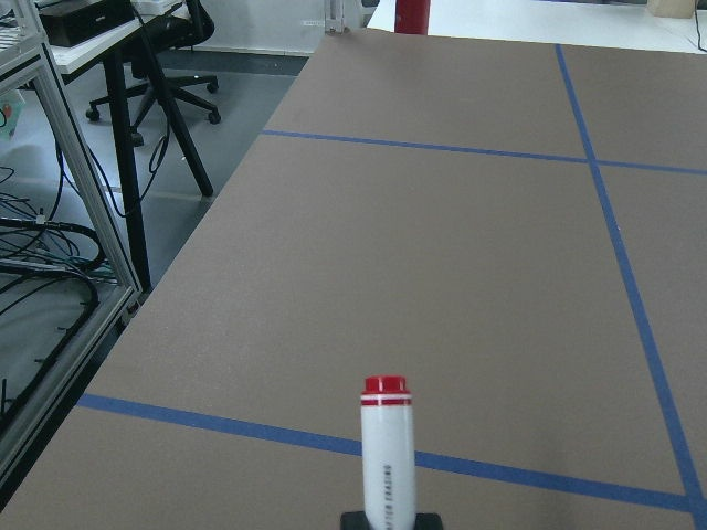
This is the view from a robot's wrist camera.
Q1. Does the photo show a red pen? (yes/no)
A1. Yes.

